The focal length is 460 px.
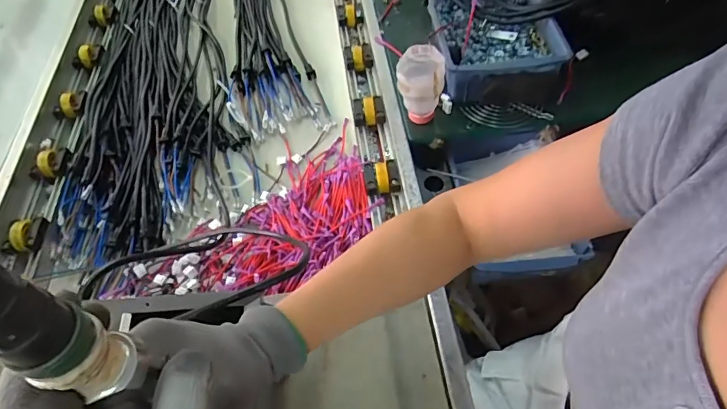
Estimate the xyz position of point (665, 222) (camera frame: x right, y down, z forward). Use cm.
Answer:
(17.9, 1.1, 27.1)

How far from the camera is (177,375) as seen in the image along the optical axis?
0.659 feet

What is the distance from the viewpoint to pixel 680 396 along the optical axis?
0.805 ft

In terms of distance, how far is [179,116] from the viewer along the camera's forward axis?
860mm

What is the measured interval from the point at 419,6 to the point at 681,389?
836 millimetres

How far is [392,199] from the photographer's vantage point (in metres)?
0.707

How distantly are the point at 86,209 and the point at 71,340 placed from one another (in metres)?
0.674

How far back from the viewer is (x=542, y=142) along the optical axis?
29.26 inches

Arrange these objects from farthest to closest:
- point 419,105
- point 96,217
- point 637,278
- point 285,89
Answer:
point 285,89
point 96,217
point 419,105
point 637,278

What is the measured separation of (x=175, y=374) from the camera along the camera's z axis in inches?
7.93

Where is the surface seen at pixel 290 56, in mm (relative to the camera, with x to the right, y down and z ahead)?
(-149, -302, 931)

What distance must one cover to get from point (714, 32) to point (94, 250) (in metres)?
1.063

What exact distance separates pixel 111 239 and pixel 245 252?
20.4cm

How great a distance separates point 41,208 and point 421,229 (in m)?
0.704

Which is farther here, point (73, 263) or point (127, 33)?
point (127, 33)

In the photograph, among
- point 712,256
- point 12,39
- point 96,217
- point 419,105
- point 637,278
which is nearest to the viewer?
point 712,256

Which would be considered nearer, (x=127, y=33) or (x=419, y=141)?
(x=419, y=141)

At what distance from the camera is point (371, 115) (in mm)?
782

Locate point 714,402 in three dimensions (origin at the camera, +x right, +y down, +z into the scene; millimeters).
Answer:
(178, 100, 232)

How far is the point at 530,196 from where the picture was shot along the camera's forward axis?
1.159ft

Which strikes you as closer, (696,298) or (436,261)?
(696,298)

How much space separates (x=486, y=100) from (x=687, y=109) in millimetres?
490

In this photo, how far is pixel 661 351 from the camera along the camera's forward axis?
0.258 metres
